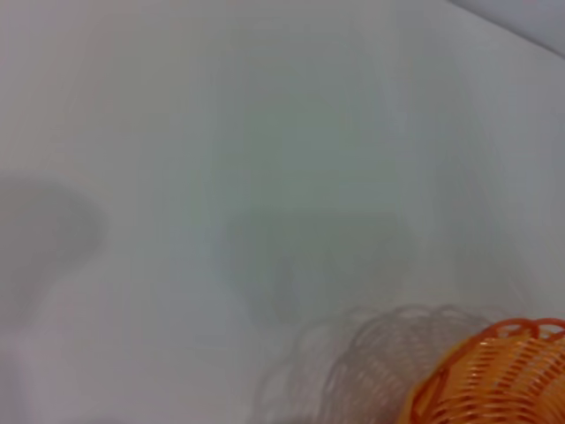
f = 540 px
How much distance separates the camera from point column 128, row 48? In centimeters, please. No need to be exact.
28 centimeters.
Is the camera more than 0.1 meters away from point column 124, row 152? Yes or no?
Yes.
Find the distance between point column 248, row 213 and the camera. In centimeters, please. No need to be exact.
27 centimeters.
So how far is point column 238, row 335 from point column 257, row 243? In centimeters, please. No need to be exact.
5 centimeters.
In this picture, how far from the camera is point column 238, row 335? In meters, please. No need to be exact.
0.25 meters.
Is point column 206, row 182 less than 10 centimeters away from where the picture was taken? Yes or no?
No.
